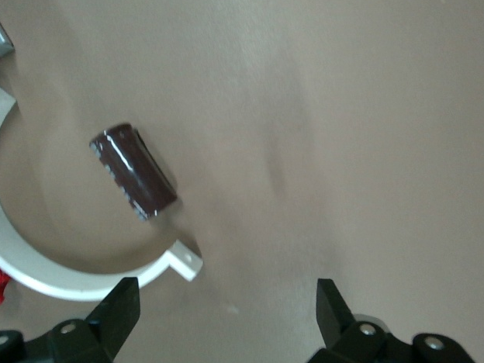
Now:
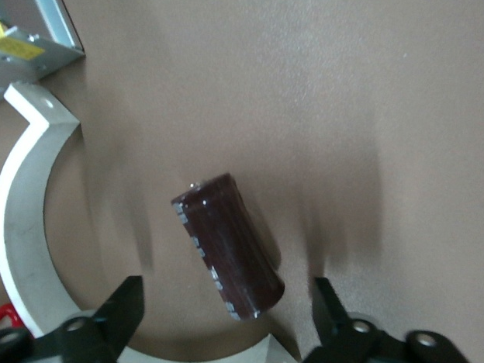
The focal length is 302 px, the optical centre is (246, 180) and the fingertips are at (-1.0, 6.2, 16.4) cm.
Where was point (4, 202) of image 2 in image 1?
out of view
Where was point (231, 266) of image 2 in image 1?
[134, 181]
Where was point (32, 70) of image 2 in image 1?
out of view
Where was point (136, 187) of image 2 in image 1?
[66, 143]
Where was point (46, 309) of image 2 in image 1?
[2, 243]
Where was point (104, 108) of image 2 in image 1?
[34, 88]
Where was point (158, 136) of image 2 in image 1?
[79, 105]
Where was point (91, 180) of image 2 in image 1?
[30, 142]
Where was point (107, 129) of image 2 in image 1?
[38, 103]
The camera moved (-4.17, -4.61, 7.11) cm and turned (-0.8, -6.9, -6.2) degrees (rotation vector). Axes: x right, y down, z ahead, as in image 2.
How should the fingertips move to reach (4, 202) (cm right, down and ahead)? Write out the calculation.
Match in image 1: out of view, so can't triangulate
Estimated depth ≈ 14.5 cm
Right of the camera ≈ -11.8 cm
Down from the camera ≈ 1.1 cm
From the fingertips = (right, down, depth) − fingertips = (-11.8, 1.1, 14.5) − (-1.0, 6.2, 16.4) = (-10.8, -5.1, -1.9) cm
Is that point where the fingertips would close? no
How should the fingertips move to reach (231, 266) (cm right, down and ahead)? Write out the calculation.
Match in image 1: (134, 181)
Lens distortion: small
Corrected for the turn = (134, 181) rotated by (0.8, 6.9, 6.2) degrees = (174, 167)
Disparity in y = 167 − 266 = -99 px
Pixels from centre = 167 − 180 = -13 px
Depth = (focal length × move down − pixels from centre × move ahead) ÷ disparity = (302 × (-4.61) − (-13) × 7.11) ÷ (-99) = (-1392.22 − (-92.43)) ÷ (-99) = -1299.79 ÷ (-99) = 13.1 cm
Right of the camera = (x − centre x) × depth ÷ focal length = (231 − 246) × 13.1 ÷ 302 = -0.7 cm
Down from the camera = (y − centre y) × depth ÷ focal length = (266 − 180) × 13.1 ÷ 302 = 3.7 cm
From the fingertips = (right, down, depth) − fingertips = (-0.7, 3.7, 13.1) − (-1.0, 6.2, 16.4) = (0.3, -2.5, -3.3) cm
Is that point where the fingertips would close? no
